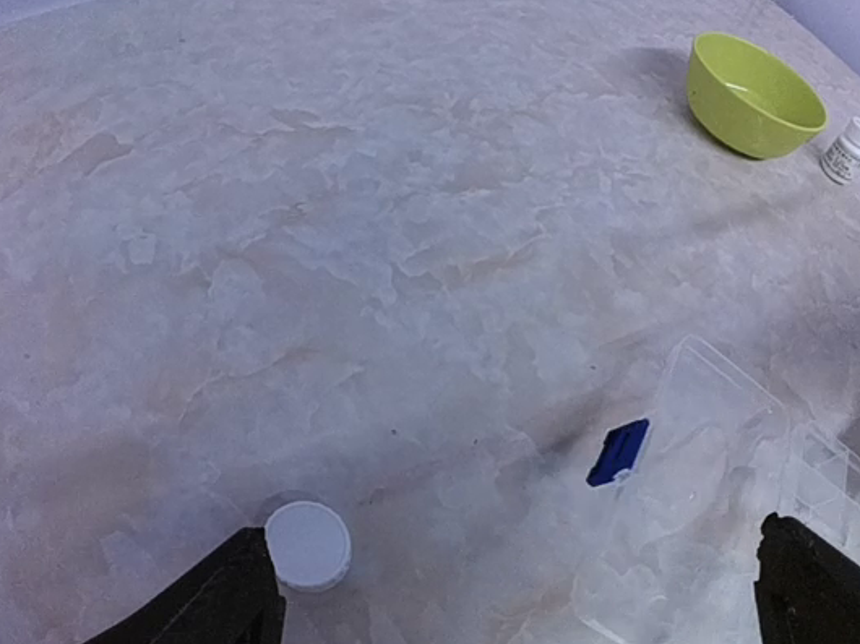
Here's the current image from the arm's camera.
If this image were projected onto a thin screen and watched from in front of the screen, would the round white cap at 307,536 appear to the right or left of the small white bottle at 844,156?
left
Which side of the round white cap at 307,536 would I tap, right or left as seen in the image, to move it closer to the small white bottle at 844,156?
left
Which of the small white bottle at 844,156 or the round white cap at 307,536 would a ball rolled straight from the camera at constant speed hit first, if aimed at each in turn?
the round white cap
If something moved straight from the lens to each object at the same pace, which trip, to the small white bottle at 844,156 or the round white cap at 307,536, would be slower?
the small white bottle
